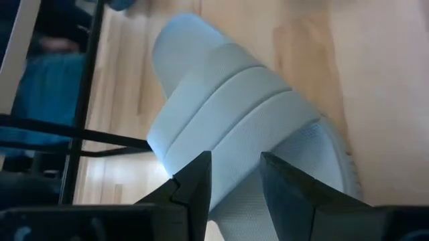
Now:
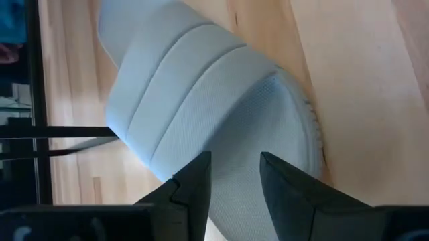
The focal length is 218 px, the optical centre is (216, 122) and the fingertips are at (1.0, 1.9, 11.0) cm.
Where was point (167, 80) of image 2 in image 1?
[214, 114]
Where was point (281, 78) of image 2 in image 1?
[323, 126]
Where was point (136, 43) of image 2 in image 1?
[188, 77]
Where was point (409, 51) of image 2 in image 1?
out of view
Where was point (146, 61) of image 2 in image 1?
[196, 94]
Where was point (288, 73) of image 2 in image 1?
[331, 122]
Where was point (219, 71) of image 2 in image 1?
[265, 111]
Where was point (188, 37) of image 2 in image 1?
[239, 76]
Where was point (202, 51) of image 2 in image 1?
[252, 91]
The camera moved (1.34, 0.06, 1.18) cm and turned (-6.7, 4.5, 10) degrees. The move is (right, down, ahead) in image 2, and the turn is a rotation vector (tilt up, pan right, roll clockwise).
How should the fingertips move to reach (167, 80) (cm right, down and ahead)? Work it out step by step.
Match in image 1: (214, 114)
Lens distortion: small
With the camera's turn undone = (214, 114) rotated by (6.7, -4.5, -10) degrees = (193, 90)
Shift in x = 193 - 167 = 26 px
Pixels from centre = 193 - 216 = -23 px
Depth = (focal length * move right - pixels from centre * move ahead) / shift = (218 * 1.34 - (-23) * 1.18) / 26 = (292.12 - (-27.14)) / 26 = 319.26 / 26 = 12.3 cm
Right of the camera = (x - centre x) * depth / focal length = (167 - 216) * 12.3 / 218 = -2.8 cm
Down from the camera = (y - centre y) * depth / focal length = (80 - 122) * 12.3 / 218 = -2.4 cm
From the fingertips = (right, down, depth) - fingertips = (-2.8, -2.4, 12.3) - (1.0, 1.9, 11.0) = (-3.8, -4.3, 1.3) cm
Between the fingers? no
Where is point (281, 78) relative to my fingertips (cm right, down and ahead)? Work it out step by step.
Match in image 1: (323, 126)
Lens distortion: small
With the camera's turn undone = (323, 126) rotated by (6.7, -4.5, -10) degrees = (300, 84)
Shift in x = 300 - 281 = 19 px
Pixels from centre = 300 - 216 = 84 px
Depth = (focal length * move right - pixels from centre * move ahead) / shift = (218 * 1.34 - 84 * 1.18) / 19 = (292.12 - 99.12) / 19 = 193 / 19 = 10.2 cm
Right of the camera = (x - centre x) * depth / focal length = (281 - 216) * 10.2 / 218 = 3.0 cm
Down from the camera = (y - centre y) * depth / focal length = (78 - 122) * 10.2 / 218 = -2.1 cm
From the fingertips = (right, down, depth) - fingertips = (3.0, -2.1, 10.2) - (1.0, 1.9, 11.0) = (2.0, -4.0, -0.8) cm
Between the fingers? no
